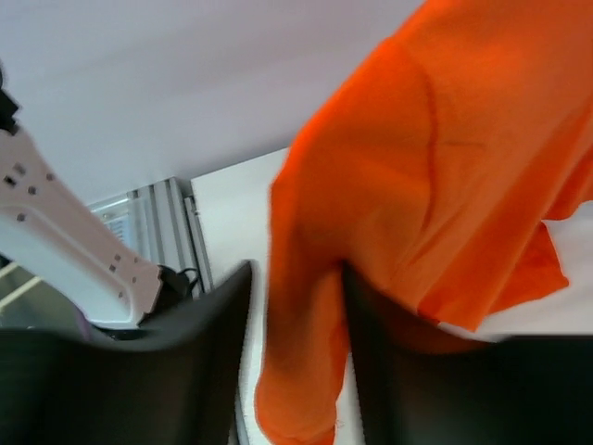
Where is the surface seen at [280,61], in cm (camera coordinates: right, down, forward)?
(-3.2, -25.5, 56.3)

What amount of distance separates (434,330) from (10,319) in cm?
64.6

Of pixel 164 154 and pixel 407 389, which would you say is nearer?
pixel 407 389

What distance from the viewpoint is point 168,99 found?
0.548m

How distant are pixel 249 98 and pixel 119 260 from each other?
0.378 meters

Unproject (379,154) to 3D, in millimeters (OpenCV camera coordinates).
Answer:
(26, -23, 119)

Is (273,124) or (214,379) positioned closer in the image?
(214,379)

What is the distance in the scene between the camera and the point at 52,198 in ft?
0.818

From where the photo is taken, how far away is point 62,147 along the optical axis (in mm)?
547

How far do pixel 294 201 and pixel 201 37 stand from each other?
1.569 ft

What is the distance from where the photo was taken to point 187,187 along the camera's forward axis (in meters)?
0.666

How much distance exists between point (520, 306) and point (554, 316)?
38 millimetres

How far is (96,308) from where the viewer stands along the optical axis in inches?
12.38

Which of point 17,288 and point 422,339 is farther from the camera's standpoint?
point 17,288

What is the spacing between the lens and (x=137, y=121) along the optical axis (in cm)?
56.0

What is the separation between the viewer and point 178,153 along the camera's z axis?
2.068 ft

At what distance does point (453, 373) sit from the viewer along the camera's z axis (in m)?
0.046
